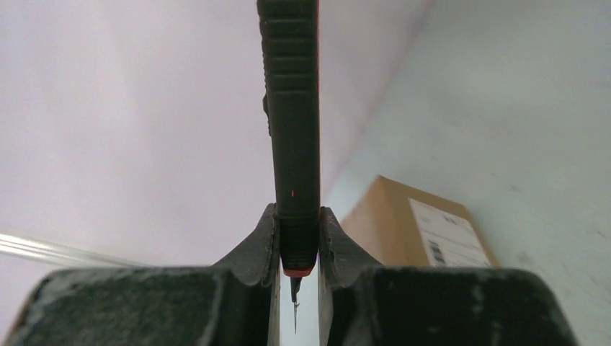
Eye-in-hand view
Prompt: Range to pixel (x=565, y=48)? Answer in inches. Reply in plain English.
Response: Along the camera's viewing axis, pixel (x=565, y=48) is 12.4 in out.

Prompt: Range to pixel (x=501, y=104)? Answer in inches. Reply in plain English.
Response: Along the camera's viewing axis, pixel (x=501, y=104) is 14.2 in out.

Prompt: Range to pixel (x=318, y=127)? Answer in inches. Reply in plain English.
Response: Along the camera's viewing axis, pixel (x=318, y=127) is 4.1 in out.

